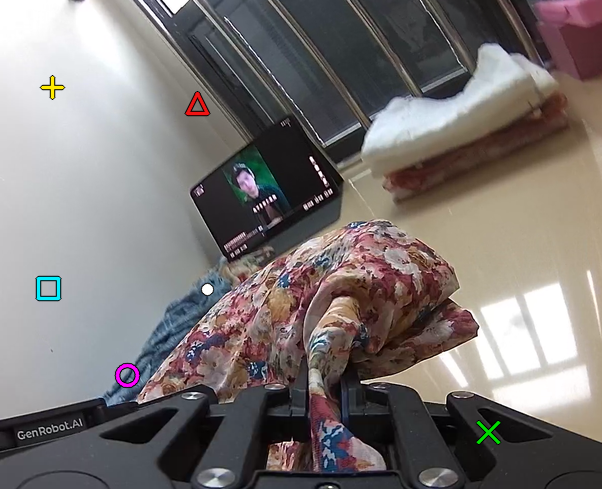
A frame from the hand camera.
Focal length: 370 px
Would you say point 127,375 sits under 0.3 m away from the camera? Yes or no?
no
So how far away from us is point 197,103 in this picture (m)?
approx. 0.94 m
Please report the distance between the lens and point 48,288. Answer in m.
approx. 0.52 m
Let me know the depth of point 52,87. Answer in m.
approx. 0.63 m
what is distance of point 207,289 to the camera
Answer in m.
approx. 0.61 m
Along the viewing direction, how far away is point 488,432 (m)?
approx. 0.06 m
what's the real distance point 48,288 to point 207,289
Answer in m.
approx. 0.28 m
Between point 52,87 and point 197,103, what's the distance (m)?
approx. 0.40 m
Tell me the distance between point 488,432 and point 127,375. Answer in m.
approx. 0.52 m
